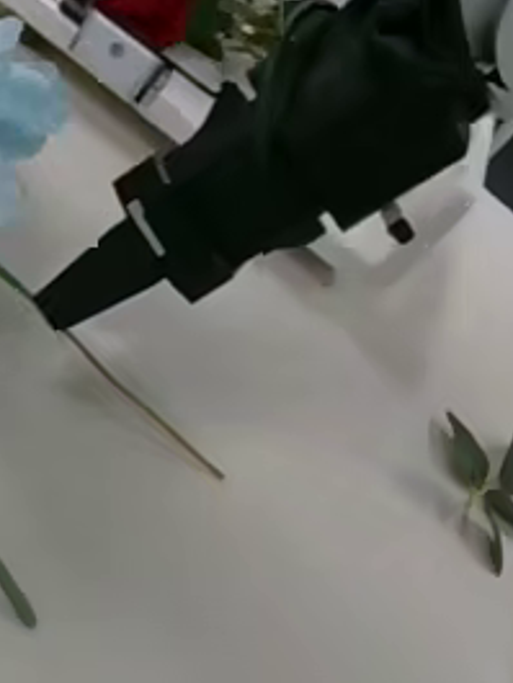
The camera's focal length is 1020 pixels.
| range to point (305, 462) | 23.4 inches |
| point (406, 444) camera depth | 26.6 inches |
| closer one (point (449, 302), point (50, 524)) | point (50, 524) |
| point (452, 447) depth (from camera) | 28.0 inches |
| sensor-to-point (351, 666) distance | 19.9 inches |
| lens-to-point (411, 444) distance | 26.8 inches |
